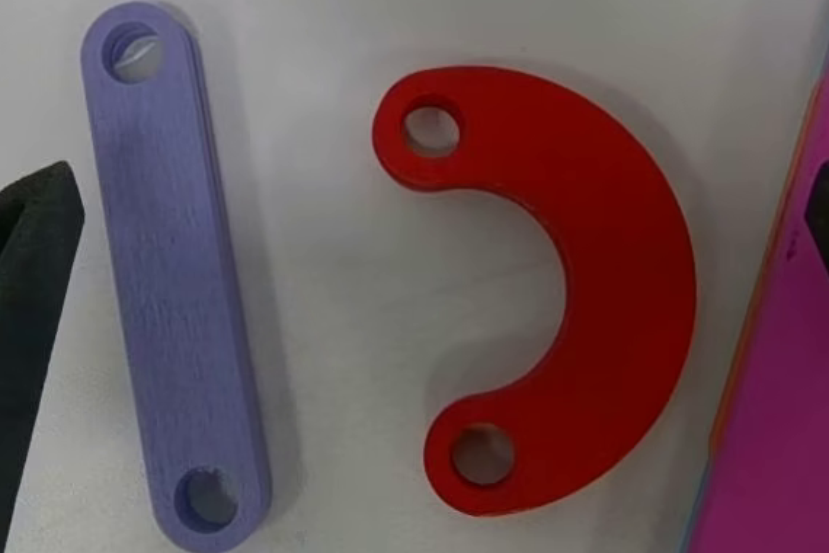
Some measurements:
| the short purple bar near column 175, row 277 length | 0.089 m. |
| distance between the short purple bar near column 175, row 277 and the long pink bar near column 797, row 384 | 0.095 m. |
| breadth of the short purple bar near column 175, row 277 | 0.020 m. |
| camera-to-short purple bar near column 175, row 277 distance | 0.149 m. |
